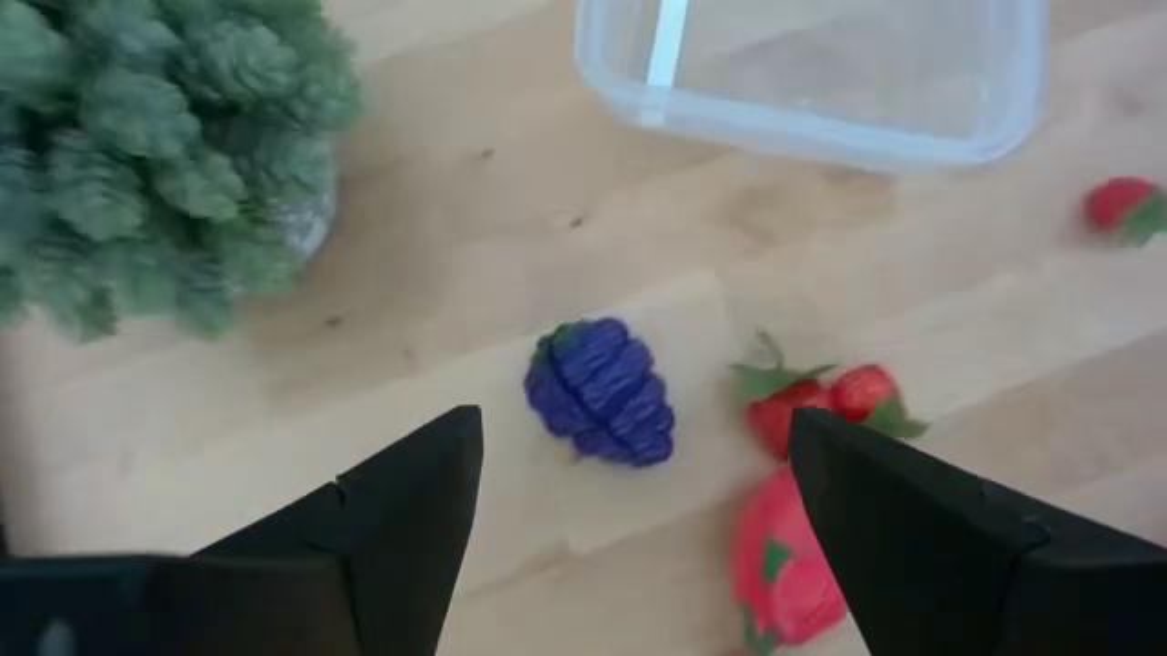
Input: Looking at the picture, what's the actual width of one of the purple grapes in mm?
Output: 46 millimetres
Input: In terms of distance to the camera, which is greater: the purple grapes or the empty tub?
Output: The empty tub
